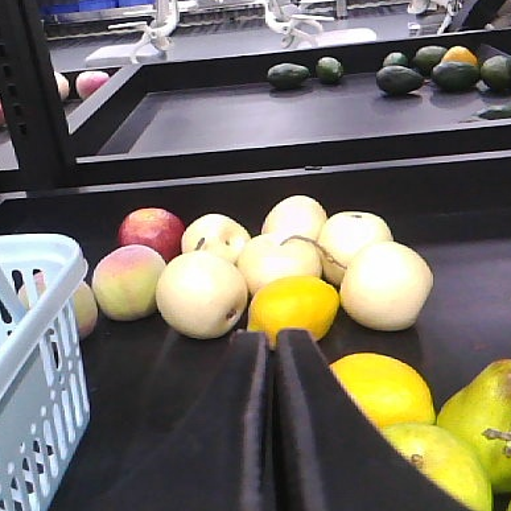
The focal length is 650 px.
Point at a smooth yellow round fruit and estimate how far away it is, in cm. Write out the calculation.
Pixel: (291, 301)
Edges: (248, 316), (338, 303)
Apparent span = sqrt((338 - 248)^2 + (316 - 303)^2) = 91 px
True span: about 8.3 cm
Distance from the camera = focal length * true span / apparent span = 650 * 8.3 / 91 = 59.3 cm
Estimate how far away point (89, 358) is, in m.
0.620
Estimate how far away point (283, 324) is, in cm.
56.4
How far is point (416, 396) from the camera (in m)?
0.450
